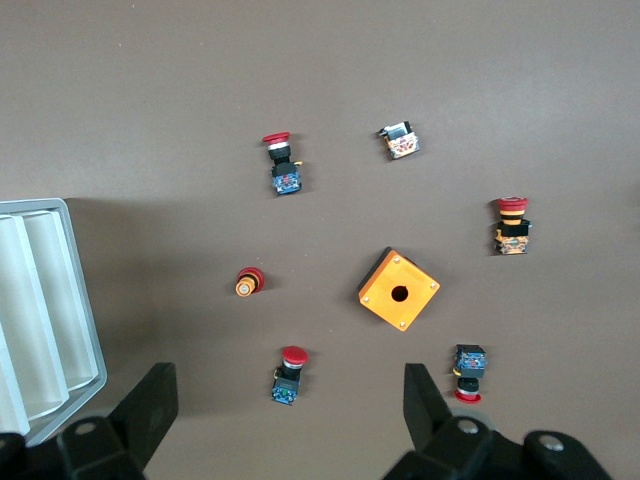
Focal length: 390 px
1. Under 1000 mm from the camera, the red-capped push-button seen at (289, 374)?
yep
2. Is it more than 400 mm from the camera to pixel (80, 309)?
yep
3. I'd like the distance from the camera to pixel (81, 104).
522 mm
4. Quick sanity check: pixel (557, 276) more than 1200 mm out from the camera?
nope
5. depth of pixel (158, 173)
535 mm
6. Estimate depth: pixel (416, 95).
509 mm
7. Camera-to-pixel (502, 67) range?
500 mm
8. what is distance of pixel (610, 430) to the camera
587 mm
